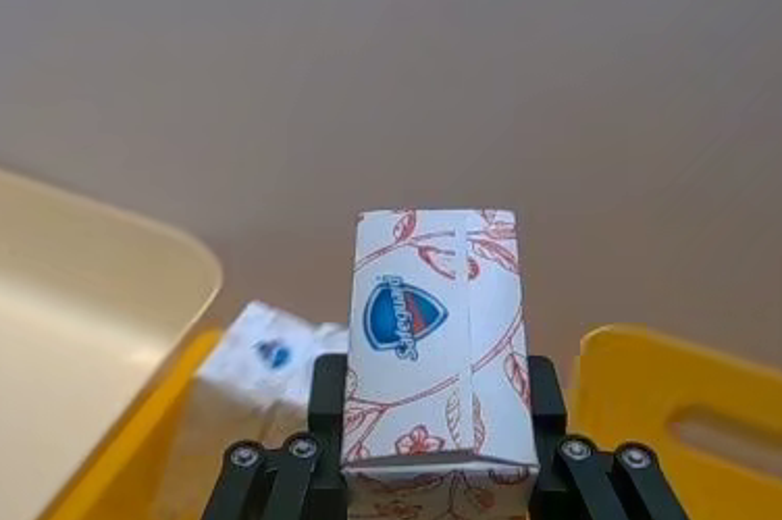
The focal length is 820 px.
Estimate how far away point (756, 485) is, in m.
0.424
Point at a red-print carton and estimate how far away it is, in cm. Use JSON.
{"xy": [437, 421], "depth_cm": 14.7}
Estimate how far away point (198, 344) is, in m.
0.405
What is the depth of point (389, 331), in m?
0.156
